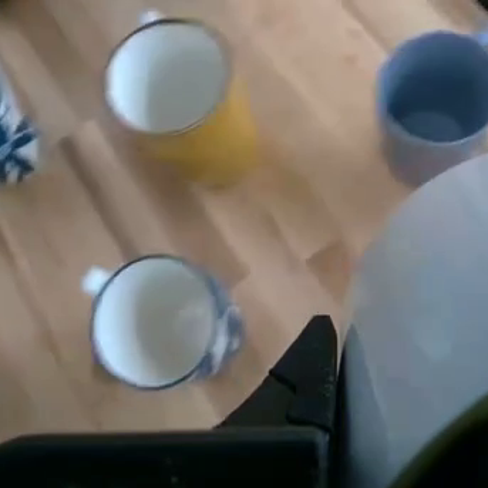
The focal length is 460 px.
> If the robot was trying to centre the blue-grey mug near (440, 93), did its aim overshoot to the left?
yes
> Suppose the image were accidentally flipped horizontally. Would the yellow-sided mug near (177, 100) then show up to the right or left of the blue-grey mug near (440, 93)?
right
